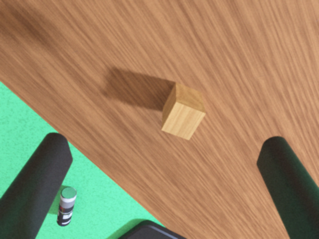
the battery horizontal side vs hand	left
the block offset left or right of the jaws	right: 1.1 cm
fingertip plane to the battery	6.1 cm
the block distance to camera	13.5 cm
